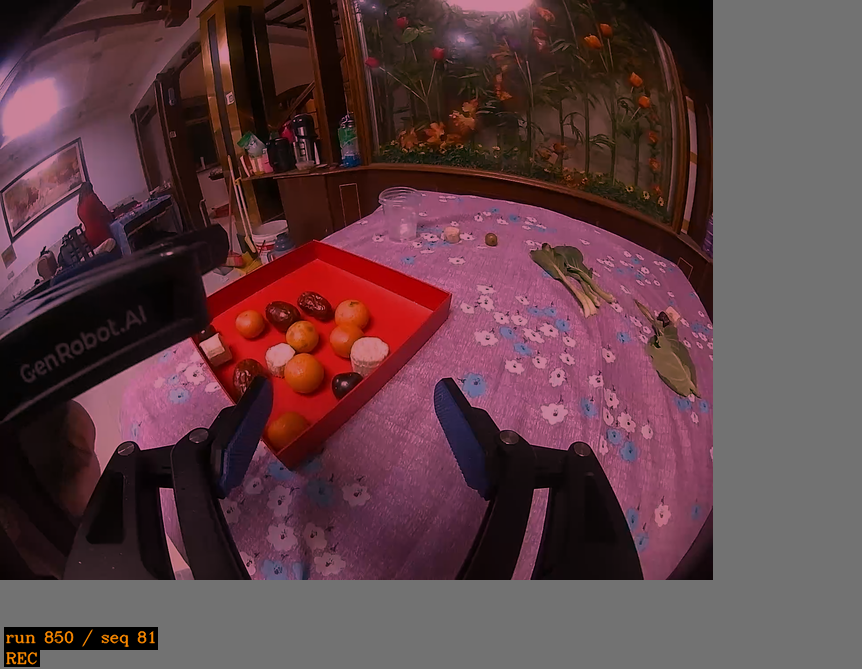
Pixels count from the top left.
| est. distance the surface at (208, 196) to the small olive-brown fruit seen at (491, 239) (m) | 4.491 |
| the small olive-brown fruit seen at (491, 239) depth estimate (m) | 0.429 |
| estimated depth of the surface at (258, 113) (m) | 1.683 |
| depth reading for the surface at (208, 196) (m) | 3.708 |
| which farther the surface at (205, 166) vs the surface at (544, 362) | surface at (205, 166) |
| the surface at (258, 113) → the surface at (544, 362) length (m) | 2.365 |
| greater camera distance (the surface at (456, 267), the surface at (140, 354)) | surface at (456, 267) |
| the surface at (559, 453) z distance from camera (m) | 0.062 |
